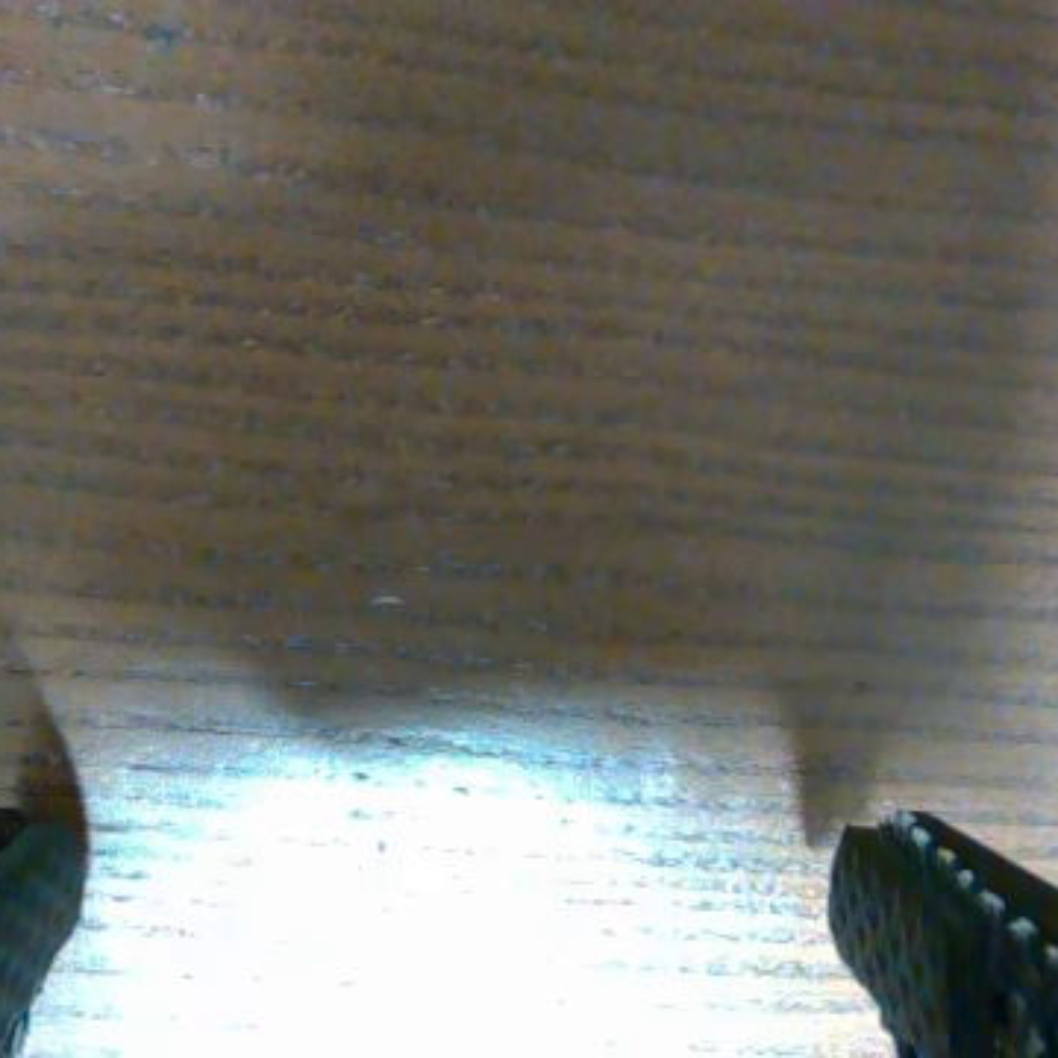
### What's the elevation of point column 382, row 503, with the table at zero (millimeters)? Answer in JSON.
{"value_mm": 0}

